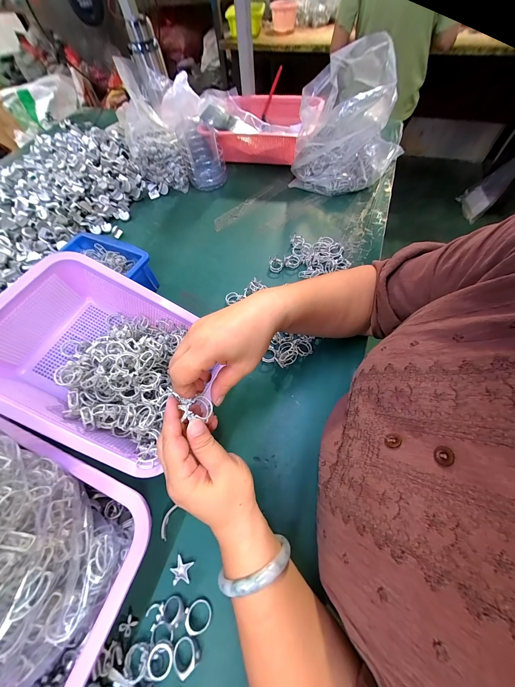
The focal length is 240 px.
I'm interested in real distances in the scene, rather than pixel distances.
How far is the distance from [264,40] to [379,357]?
1.587 metres

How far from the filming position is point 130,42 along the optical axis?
0.578 metres

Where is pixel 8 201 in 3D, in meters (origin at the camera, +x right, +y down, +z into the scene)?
(-0.547, -0.311, 0.520)

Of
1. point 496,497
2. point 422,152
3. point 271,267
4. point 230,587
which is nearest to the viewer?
point 496,497

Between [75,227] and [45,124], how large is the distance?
1701 mm

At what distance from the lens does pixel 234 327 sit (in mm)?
206

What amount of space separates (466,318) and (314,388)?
7.71 inches

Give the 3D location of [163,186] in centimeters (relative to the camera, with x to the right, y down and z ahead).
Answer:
(-23.6, -39.7, 59.9)

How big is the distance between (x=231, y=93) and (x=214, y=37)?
90.5 centimetres

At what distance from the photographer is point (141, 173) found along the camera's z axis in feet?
2.002

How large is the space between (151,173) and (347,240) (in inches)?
19.79

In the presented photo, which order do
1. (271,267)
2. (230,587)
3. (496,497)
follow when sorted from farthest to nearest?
(271,267) > (230,587) > (496,497)

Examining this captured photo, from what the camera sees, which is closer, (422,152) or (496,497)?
(496,497)

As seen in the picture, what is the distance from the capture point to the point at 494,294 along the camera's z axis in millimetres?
178

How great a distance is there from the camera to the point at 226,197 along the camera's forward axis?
0.608 metres

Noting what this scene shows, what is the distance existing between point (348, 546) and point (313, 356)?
0.757ft

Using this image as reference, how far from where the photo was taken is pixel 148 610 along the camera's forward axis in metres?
0.246

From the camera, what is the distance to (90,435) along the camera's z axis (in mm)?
265

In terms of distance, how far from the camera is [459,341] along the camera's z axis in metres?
0.189

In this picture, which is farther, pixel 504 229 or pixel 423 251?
pixel 423 251

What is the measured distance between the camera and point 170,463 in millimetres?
199

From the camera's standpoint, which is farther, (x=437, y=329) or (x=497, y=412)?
(x=437, y=329)

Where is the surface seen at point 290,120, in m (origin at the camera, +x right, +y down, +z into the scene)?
(0.107, -0.720, 0.766)
